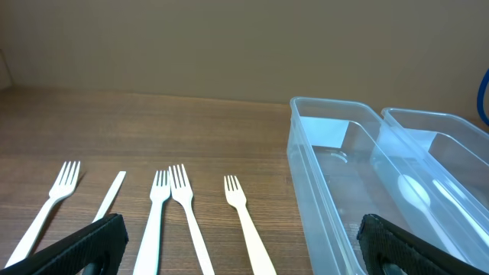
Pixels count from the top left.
Question: Before grasping, the arm should get the white plastic fork at <62, 191> into the image centre. Should the camera yaw left or right?
Answer: left

Question: In which direction, rightward or leftward from the camera, would a sideways sweep of the white spoon at <413, 192> bring it into contact with the white plastic fork at <62, 191>?
Answer: leftward

Question: Which way should the camera pan to push the container at <361, 176> further from the centre of the view, right or left?
Answer: left

